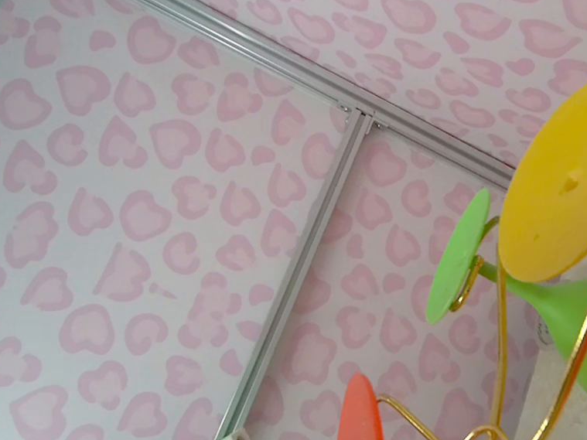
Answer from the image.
**Question:** I need the actual distance from the spot at pixel [263, 267] to the spot at pixel [151, 338], not the on-screen one.
[A] 185 millimeters [B] 86 millimeters [C] 18 millimeters [D] 40 millimeters
**Answer:** A

**Question:** Straight-line distance, the spot at pixel [221, 271] to the spot at pixel [103, 290]?
[A] 166 millimeters [B] 743 millimeters [C] 352 millimeters
**Answer:** A

**Question:** How far is the spot at pixel [332, 168] from the spot at pixel [446, 100]?
[A] 439 millimeters [B] 206 millimeters [C] 935 millimeters
**Answer:** B

**Question:** Tell me how far into the scene the spot at pixel [221, 271] sits, measured from the camera.
[A] 1816 millimeters [B] 826 millimeters
**Answer:** B

**Question:** What's the z-distance of the spot at pixel [302, 172] from the camera?
[A] 848 millimeters [B] 1535 millimeters
**Answer:** A

**Question:** At what distance from the camera does the spot at pixel [263, 267] appear?
[A] 830 millimeters [B] 401 millimeters [C] 1719 millimeters
**Answer:** A

